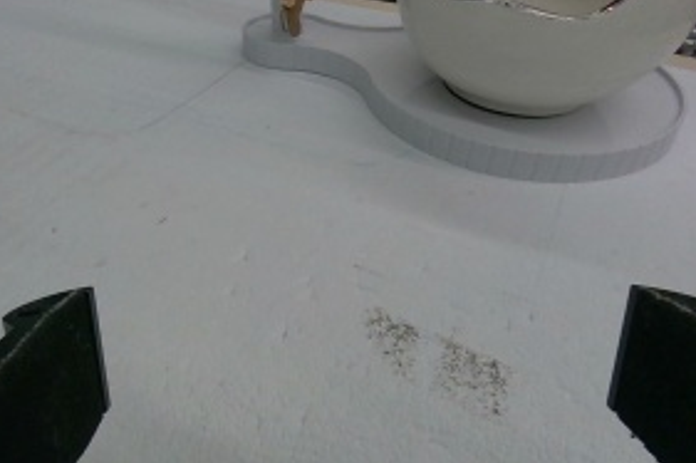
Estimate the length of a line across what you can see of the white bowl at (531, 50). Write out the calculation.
Physical size ≈ 10.5 cm
Edge pixels: (419, 53), (669, 53)
Apparent size = 669 - 419 = 250 px
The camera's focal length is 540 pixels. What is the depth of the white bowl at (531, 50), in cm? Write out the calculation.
Depth = focal length * physical size / apparent size = 540 * 10.5 / 250 = 22.7 cm
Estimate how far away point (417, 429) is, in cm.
16.0
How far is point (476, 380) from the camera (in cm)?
17.3
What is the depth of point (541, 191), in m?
0.244
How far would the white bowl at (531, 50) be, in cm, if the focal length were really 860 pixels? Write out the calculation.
Depth = focal length * physical size / apparent size = 860 * 10.5 / 250 = 36.1 cm
